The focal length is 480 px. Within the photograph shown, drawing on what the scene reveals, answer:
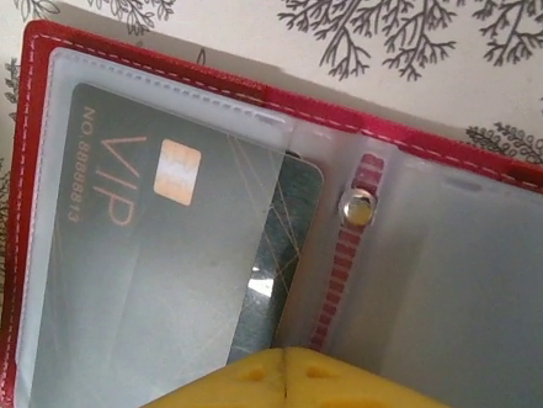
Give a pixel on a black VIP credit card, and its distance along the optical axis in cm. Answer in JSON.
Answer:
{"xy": [145, 263], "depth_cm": 10.7}

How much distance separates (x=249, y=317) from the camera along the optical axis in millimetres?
100

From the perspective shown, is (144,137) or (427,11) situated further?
(144,137)

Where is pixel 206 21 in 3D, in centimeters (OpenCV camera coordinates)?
(-1.3, -3.6, 9.3)

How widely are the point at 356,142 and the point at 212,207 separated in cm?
3.2

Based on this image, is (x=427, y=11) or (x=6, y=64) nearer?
(x=427, y=11)

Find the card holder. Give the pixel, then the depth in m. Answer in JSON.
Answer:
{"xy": [422, 138], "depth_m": 0.080}

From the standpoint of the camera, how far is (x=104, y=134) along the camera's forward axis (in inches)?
4.10

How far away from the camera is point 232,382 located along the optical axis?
0.077 m

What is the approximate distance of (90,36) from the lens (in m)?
0.102

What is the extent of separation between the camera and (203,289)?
10.3 cm

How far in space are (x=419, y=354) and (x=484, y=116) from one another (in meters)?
0.044

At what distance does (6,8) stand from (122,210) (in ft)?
0.187

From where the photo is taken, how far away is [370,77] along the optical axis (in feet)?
0.274

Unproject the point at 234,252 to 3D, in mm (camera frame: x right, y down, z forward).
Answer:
(-7, 10, 98)

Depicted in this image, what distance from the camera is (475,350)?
0.085 metres

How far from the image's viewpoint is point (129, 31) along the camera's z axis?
10.1 cm

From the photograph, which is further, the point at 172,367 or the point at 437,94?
the point at 172,367

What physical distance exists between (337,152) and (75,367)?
8.8 cm
